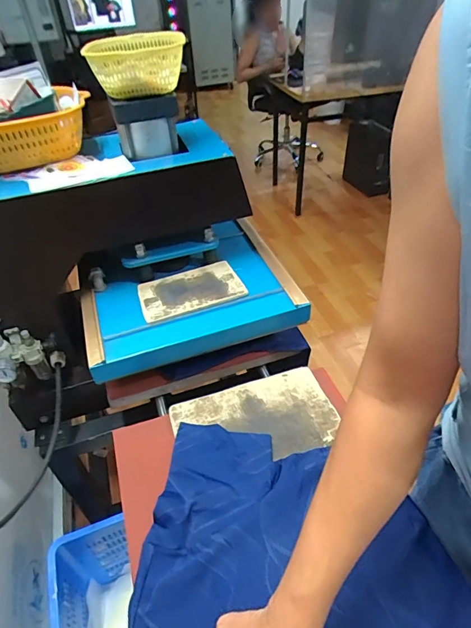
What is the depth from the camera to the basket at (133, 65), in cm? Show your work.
Edge pixels: (81, 55), (186, 41)
Actual size parallel to the image plane ≈ 18.0 cm
Apparent size = √((186 − 81)² + (55 − 41)²) = 106 px
Focal length ≈ 410 px
Distance from the camera = focal length × actual size ÷ apparent size = 410 × 18.0 ÷ 106 = 69.6 cm
